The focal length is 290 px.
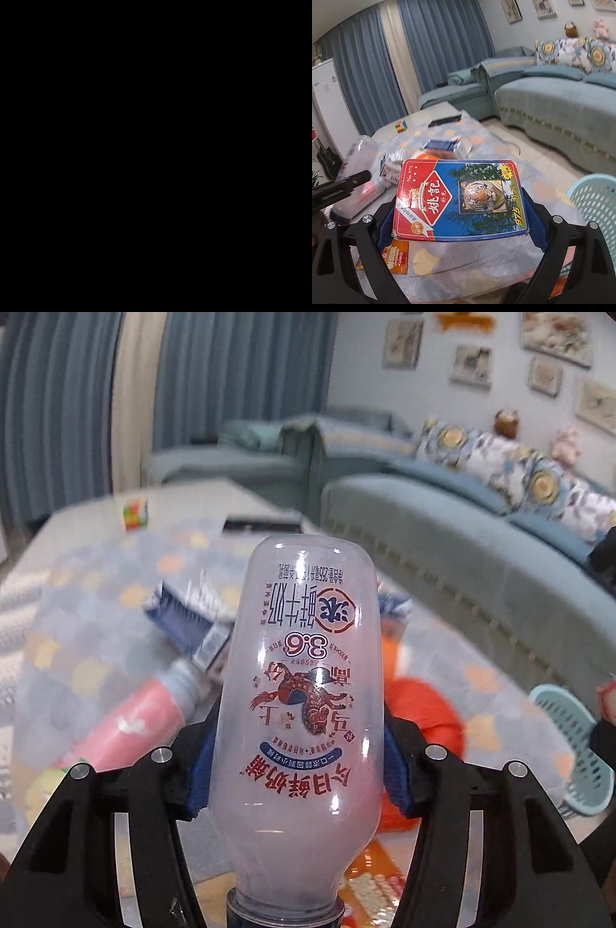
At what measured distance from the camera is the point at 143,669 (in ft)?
0.846

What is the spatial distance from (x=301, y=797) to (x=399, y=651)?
8.08 inches

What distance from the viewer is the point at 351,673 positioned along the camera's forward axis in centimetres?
8.4

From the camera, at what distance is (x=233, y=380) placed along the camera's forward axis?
1.613 meters

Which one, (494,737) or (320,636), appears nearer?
(320,636)

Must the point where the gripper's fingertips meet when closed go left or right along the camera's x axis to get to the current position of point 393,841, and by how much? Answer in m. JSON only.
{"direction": "right", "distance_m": 0.067}

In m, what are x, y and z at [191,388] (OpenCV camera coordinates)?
(-0.832, -1.700, 1.504)

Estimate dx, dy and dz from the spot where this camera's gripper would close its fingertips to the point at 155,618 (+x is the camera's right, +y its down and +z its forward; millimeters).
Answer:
(-142, -39, 124)

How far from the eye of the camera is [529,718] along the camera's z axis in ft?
0.843

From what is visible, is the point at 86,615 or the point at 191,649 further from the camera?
the point at 86,615

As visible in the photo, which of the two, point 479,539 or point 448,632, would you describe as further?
point 479,539

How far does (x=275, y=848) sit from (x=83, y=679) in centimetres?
27.9

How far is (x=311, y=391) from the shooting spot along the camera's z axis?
201.5 centimetres

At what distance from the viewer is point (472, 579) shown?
0.823 m

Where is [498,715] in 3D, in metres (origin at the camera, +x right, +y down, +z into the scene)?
(0.212, 0.104, 0.261)

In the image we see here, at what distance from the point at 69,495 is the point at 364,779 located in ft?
7.665

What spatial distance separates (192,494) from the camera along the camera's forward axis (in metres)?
0.802

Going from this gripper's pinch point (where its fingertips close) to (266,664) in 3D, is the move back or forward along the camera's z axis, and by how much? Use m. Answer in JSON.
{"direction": "back", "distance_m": 0.048}

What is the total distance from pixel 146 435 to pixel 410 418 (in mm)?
1876

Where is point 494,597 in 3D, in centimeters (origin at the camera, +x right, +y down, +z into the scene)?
(58.2, -7.4, 77.4)

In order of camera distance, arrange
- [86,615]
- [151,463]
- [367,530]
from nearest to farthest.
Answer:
[86,615]
[367,530]
[151,463]

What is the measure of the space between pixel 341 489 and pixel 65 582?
1113 mm

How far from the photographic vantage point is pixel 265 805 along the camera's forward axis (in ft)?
0.214

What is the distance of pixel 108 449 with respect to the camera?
1.405 metres

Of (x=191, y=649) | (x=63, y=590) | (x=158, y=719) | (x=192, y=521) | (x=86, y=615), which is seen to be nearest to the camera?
(x=158, y=719)

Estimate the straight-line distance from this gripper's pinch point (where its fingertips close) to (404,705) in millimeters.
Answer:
104

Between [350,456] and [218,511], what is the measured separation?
0.838m
